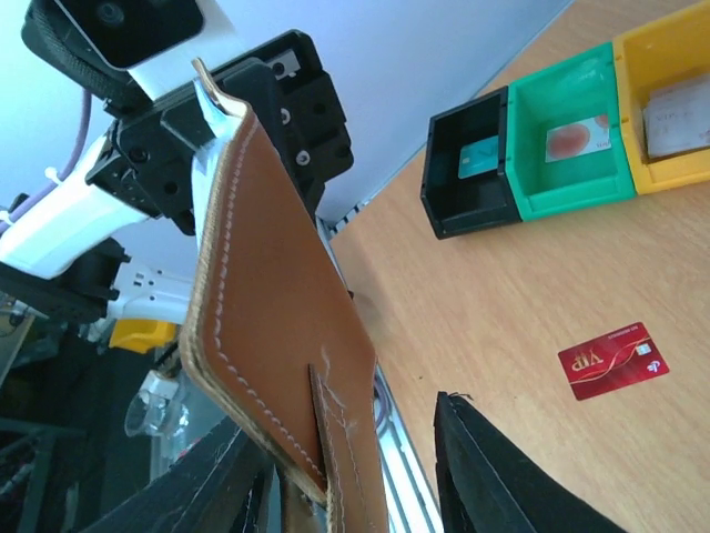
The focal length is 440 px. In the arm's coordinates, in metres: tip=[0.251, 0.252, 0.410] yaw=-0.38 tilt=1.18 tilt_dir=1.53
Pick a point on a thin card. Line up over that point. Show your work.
Thin card: at (622, 358)
Where the gripper would land: (666, 524)
Offset right in the picture ≈ 0.013 m, ignoring height (the point only appears left of the landing spot because of the viewpoint)
Offset up in the picture ≈ 0.138 m
Picture right, in the arm's axes = (cos(yaw), sin(yaw)) = (cos(-0.38), sin(-0.38)) = (0.929, -0.371)
Picture up, in the arm's axes = (-sin(yaw), cos(yaw)) = (0.371, 0.929)
Move = offset right × picture right + offset up × picture up = 0.013 × (0.929, -0.371) + 0.138 × (0.371, 0.929) = (0.063, 0.123) m
Target = tip + move = (0.251, 0.252) + (0.063, 0.123) = (0.314, 0.375) m
Distance to move = √(0.063² + 0.123²) = 0.138 m
Lined up before the move (within 0.02 m)? 0.138 ≥ 0.02, so no
